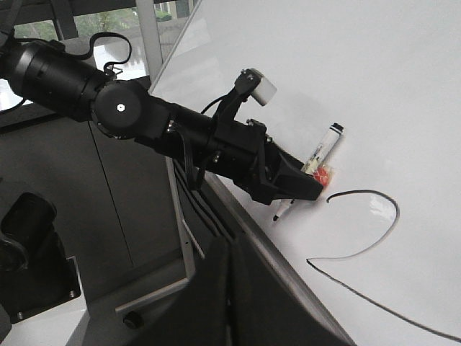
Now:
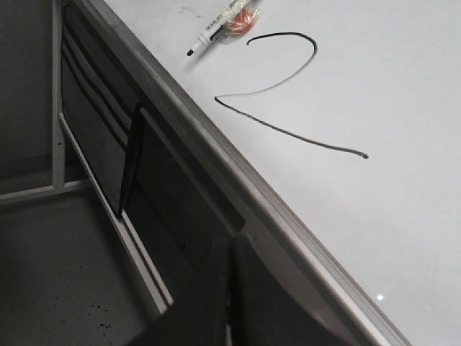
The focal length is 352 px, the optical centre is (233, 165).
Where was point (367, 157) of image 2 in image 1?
out of view
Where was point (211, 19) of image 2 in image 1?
hidden
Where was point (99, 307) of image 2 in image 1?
out of view
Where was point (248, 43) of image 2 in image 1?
[328, 201]
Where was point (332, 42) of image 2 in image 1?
[415, 204]
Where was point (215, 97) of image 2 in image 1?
[307, 259]
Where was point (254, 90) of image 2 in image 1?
[343, 254]
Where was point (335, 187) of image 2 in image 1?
out of view
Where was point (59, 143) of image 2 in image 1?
[186, 242]
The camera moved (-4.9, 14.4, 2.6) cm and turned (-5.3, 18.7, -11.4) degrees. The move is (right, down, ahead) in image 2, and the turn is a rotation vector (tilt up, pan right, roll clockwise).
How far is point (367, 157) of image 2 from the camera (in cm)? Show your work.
In image 1: out of view, so can't triangulate
Depth by eye ≈ 29.4 cm
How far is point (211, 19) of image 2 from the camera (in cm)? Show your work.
In image 1: hidden, so can't triangulate
Depth by eye ≈ 42.9 cm
